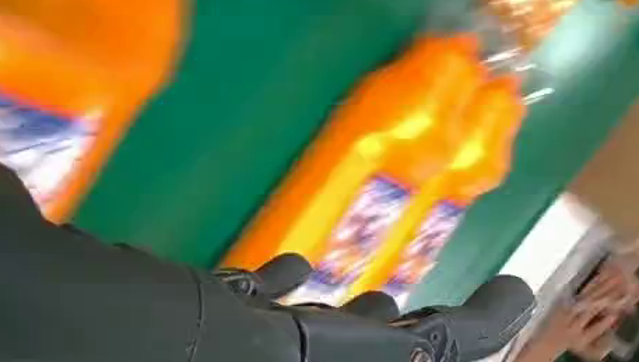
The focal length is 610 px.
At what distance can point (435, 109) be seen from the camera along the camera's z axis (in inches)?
14.46

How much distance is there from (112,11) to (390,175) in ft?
0.694

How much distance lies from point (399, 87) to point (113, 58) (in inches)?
7.64

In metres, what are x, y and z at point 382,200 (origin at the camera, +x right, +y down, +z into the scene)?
(0.041, 0.012, 0.381)

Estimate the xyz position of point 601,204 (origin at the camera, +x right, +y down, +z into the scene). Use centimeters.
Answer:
(38.5, 3.3, 78.7)

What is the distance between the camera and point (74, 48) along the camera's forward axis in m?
0.202

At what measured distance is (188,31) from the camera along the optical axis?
0.290 m

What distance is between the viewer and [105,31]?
206mm

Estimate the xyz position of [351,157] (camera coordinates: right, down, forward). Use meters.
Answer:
(0.020, -0.014, 0.363)

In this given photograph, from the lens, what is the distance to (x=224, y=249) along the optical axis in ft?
1.319

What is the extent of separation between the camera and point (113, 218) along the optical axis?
1.081 ft

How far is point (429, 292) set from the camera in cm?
69.1

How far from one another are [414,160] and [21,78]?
0.235 meters

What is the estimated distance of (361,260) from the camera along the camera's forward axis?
15.78 inches

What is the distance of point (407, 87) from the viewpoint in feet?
1.193
